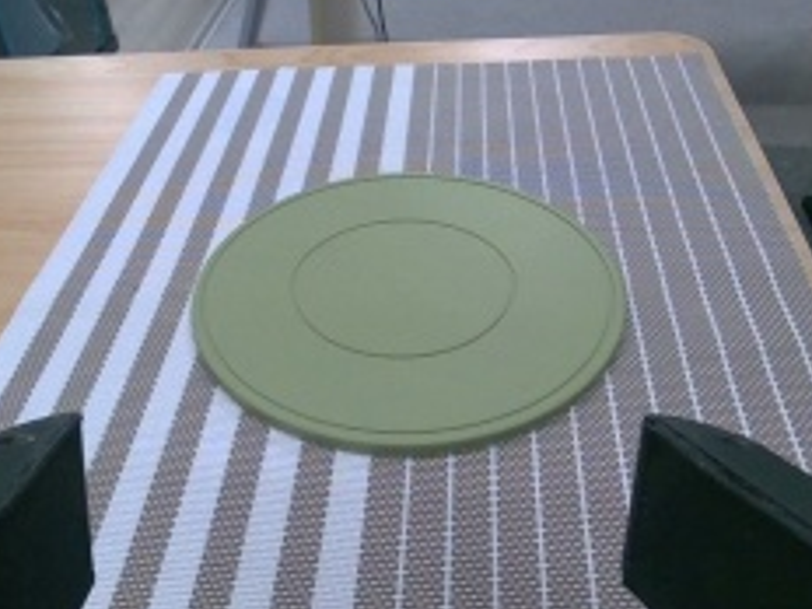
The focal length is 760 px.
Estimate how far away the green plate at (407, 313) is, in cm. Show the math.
Actual span ~ 15.6 cm
Edges: (194, 315), (624, 315)
Span in pixels = 624 - 194 = 430 px
Depth = focal length * actual span / span in pixels = 760 * 15.6 / 430 = 27.6 cm
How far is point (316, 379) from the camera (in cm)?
26.0
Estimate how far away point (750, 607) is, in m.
0.072
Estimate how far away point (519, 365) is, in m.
0.255
